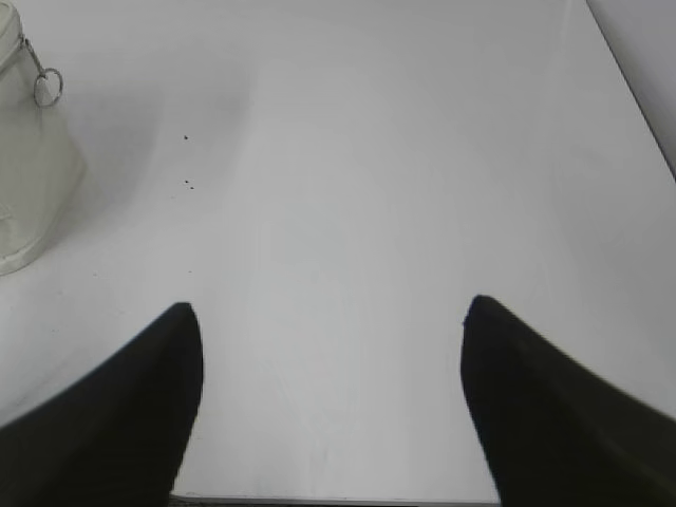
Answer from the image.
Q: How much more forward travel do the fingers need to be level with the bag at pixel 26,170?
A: About 24.3 centimetres
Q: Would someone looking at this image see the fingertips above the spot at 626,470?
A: Yes
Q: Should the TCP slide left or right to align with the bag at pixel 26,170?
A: Left
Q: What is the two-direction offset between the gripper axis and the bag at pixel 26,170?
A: 20.2 centimetres left, 3.3 centimetres down
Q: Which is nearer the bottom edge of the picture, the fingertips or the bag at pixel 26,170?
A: The fingertips
